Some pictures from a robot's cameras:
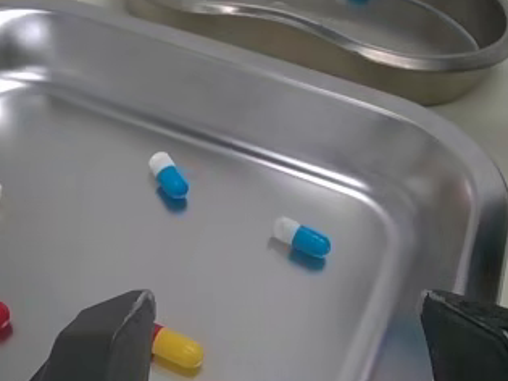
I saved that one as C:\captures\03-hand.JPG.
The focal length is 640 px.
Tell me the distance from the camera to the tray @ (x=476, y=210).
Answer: 0.180 m
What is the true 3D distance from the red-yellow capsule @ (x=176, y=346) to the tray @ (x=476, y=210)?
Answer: 0.091 m
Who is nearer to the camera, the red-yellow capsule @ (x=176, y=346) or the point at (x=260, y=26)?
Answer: the red-yellow capsule @ (x=176, y=346)
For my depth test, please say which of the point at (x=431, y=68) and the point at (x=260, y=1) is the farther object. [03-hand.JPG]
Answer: the point at (x=260, y=1)
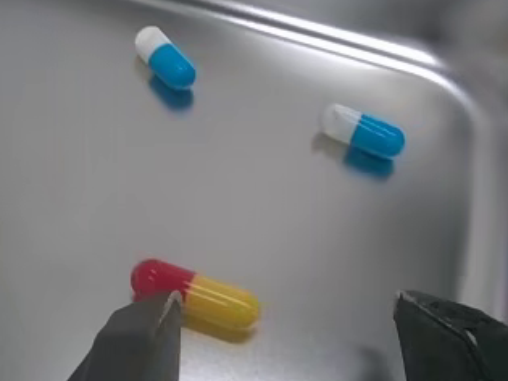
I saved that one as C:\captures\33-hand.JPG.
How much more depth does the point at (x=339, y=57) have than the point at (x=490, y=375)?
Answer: 0.093 m
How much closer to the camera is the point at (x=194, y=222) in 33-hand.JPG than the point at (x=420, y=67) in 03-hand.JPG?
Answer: 0.119 m
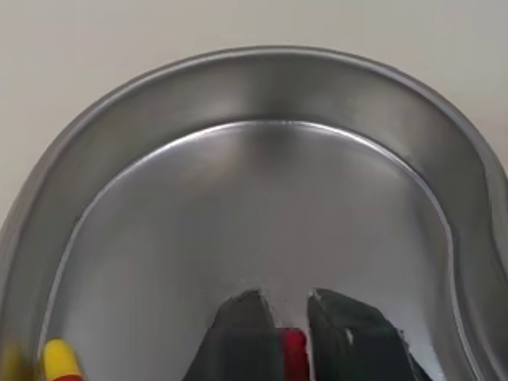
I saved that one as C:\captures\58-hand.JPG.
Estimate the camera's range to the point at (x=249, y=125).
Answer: 0.186 m
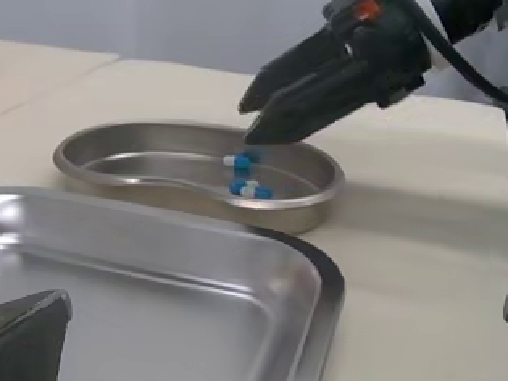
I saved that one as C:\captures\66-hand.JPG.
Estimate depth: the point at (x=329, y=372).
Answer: 0.252 m
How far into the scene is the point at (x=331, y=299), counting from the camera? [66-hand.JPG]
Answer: 0.256 m
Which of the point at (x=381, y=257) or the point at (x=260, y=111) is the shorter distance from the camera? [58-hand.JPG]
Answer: the point at (x=381, y=257)
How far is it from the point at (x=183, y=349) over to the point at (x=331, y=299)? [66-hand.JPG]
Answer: 0.064 m
